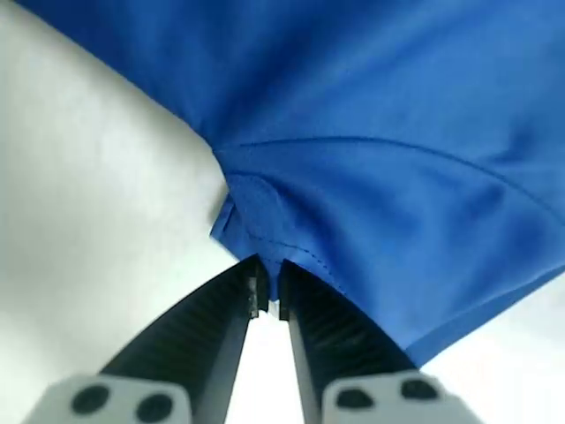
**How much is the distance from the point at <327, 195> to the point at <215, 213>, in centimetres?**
4.5

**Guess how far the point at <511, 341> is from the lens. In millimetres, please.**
175

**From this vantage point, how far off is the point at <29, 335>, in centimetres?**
17.8

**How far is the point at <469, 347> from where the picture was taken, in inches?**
7.0

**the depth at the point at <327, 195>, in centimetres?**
14.1

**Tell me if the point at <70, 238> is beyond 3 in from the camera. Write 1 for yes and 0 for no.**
1

